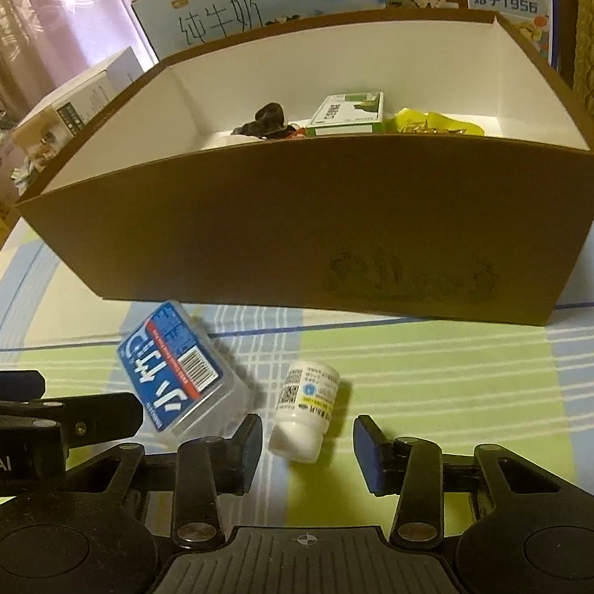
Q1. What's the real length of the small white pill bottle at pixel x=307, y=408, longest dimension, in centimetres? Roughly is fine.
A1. 5 centimetres.

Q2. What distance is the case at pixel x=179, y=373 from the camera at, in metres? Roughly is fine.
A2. 0.19 metres or so.

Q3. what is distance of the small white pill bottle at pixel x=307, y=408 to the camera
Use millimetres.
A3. It's 174 millimetres away.

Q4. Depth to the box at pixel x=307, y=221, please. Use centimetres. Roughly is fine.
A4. About 16 centimetres.

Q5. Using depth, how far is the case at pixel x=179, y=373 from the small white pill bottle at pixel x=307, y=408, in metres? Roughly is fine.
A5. Somewhere around 0.07 metres.

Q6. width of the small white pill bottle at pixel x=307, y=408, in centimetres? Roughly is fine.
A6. 3 centimetres, roughly.

